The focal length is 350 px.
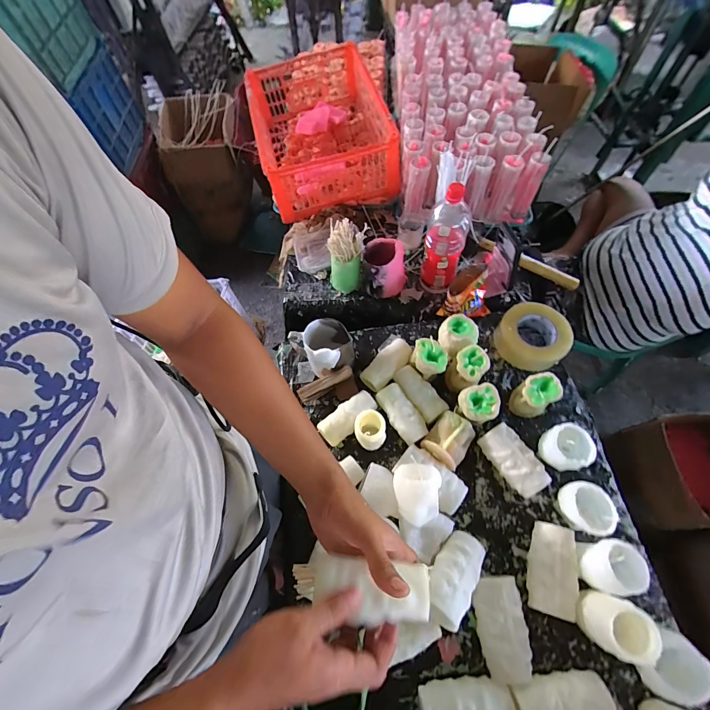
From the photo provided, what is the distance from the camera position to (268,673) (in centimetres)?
27.4

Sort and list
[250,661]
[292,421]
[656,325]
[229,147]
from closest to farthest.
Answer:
[250,661], [292,421], [656,325], [229,147]

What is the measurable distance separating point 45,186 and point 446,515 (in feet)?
2.003

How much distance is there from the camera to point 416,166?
29.85 inches

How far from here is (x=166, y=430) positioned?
0.921ft

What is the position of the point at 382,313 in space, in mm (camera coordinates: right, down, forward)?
(65, -96, 808)

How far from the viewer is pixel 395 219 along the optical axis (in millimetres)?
890

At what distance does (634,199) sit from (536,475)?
1.024 meters

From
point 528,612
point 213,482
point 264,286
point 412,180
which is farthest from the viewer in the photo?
point 264,286

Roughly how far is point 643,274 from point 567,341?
1.311 ft

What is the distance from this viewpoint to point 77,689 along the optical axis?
235mm

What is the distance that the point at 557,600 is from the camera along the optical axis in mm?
488

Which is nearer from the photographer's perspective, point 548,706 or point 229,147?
point 548,706

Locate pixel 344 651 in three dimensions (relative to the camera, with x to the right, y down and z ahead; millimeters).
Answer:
(-9, 262, 306)

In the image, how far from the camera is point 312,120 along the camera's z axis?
0.961 metres

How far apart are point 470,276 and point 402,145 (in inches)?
14.42

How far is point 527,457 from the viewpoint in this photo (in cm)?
57.7

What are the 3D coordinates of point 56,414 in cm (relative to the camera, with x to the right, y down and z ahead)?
(-17.0, 3.4, 19.7)

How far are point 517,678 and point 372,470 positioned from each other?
12.79 inches

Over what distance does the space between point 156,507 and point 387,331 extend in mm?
577

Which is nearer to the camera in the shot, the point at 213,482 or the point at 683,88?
the point at 213,482

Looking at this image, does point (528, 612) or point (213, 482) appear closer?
point (213, 482)

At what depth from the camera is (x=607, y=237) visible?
0.950 metres
